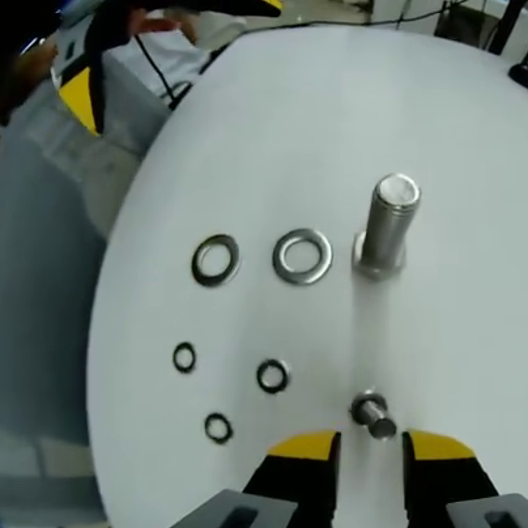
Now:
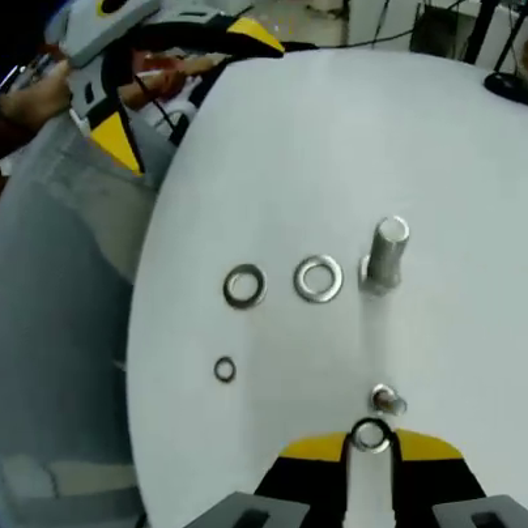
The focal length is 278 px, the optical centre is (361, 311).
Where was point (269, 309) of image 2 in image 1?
[243, 288]
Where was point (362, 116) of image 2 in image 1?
[373, 89]
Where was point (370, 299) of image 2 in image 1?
[364, 285]
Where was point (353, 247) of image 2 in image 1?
[347, 226]
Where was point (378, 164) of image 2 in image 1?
[386, 136]
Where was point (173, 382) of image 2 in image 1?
[131, 365]
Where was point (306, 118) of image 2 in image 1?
[311, 87]
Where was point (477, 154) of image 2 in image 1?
[497, 140]
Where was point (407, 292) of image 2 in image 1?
[407, 280]
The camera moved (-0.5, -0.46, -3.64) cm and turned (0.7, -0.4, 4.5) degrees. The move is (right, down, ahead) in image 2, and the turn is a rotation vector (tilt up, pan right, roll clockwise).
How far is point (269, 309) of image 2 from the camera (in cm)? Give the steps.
Match in image 1: (243, 288)
Lens distortion: too large to triangulate
Depth ~ 19.1 cm
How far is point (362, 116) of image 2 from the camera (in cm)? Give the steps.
Match in image 1: (373, 89)
Lens distortion: too large to triangulate
Depth ~ 24.7 cm
